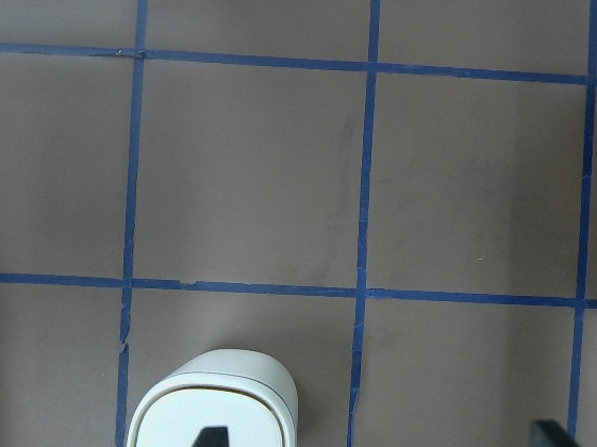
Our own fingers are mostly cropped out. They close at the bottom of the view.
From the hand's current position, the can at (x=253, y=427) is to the left.
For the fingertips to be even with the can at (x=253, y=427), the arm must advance 21.9 cm.
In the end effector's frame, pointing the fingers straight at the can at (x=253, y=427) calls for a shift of 8.0 cm to the left and 9.7 cm down.
